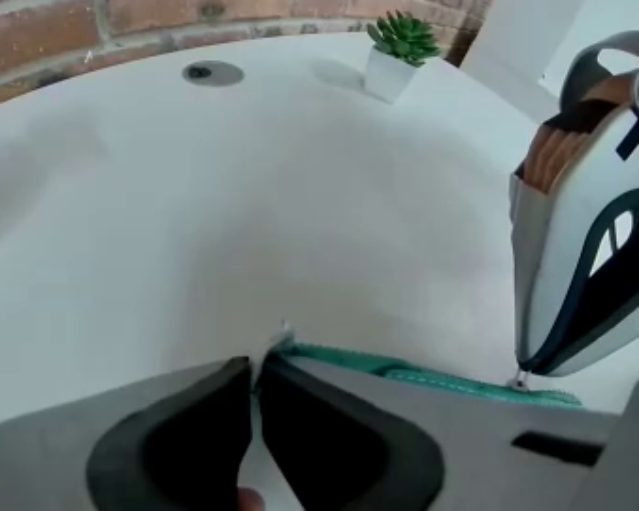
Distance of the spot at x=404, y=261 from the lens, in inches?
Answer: 6.7 in
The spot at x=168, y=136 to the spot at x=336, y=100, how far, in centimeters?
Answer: 16.3 cm
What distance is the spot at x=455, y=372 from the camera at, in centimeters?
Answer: 14.3 cm
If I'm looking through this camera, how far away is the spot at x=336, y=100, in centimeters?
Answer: 25.1 cm
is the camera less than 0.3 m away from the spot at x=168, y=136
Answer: Yes
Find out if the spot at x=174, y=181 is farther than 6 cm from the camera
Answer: Yes
